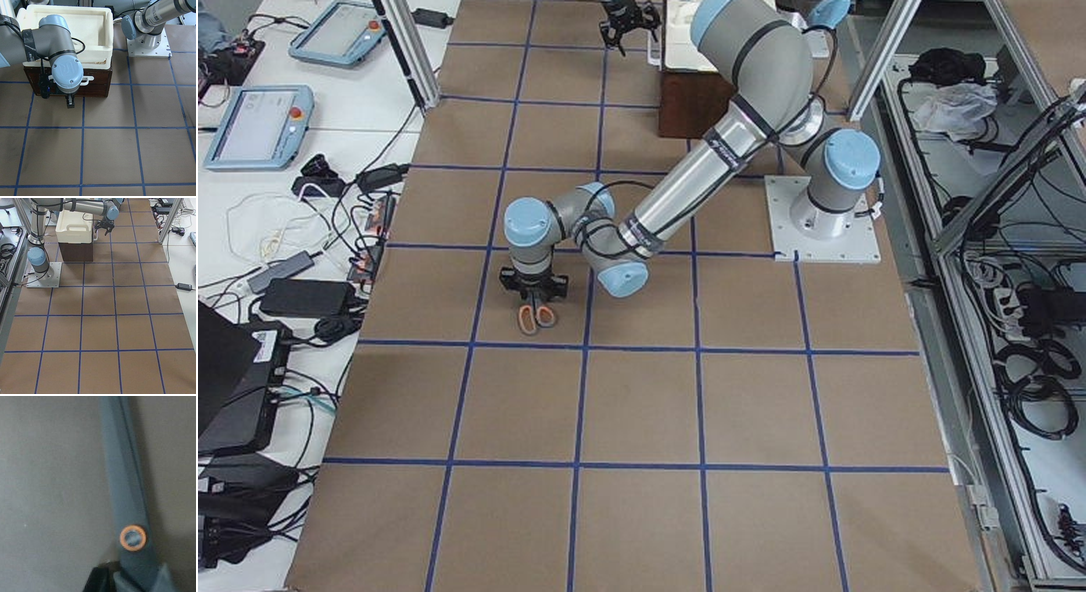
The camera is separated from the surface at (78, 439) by 0.14m.
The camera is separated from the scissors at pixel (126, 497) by 0.14m.
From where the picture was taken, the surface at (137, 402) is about 0.13m away.
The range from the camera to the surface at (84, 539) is 0.15m.
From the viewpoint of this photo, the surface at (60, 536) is 0.15m away.
